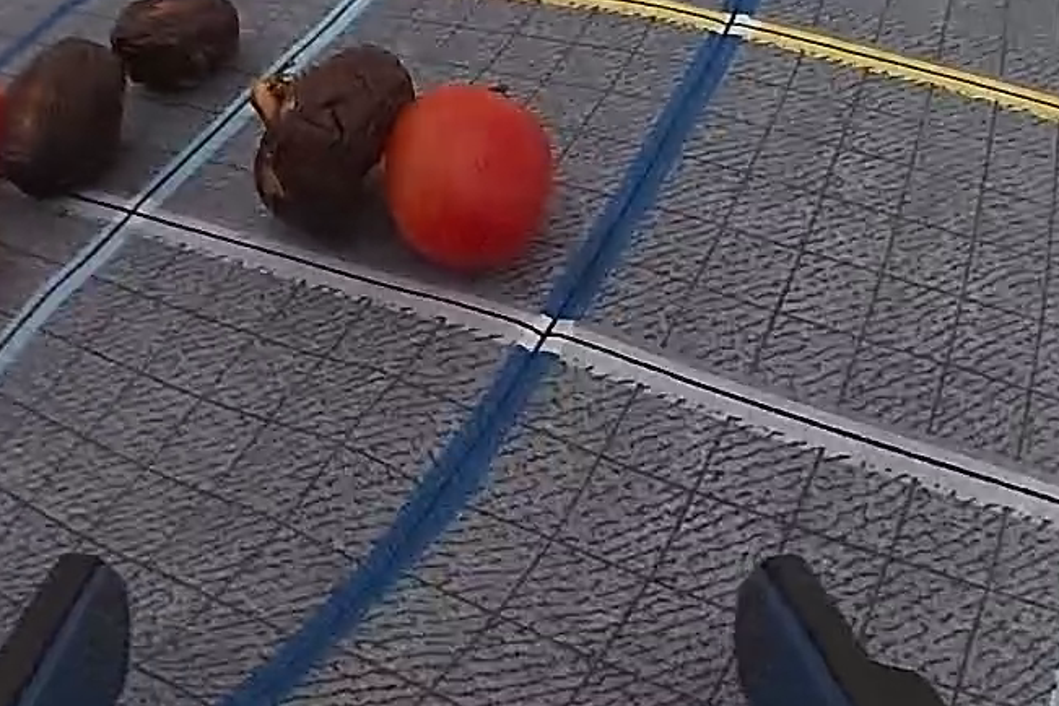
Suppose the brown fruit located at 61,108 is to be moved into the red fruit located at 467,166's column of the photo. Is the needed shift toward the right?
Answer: yes
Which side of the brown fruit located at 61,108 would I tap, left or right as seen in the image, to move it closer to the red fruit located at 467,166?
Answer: left
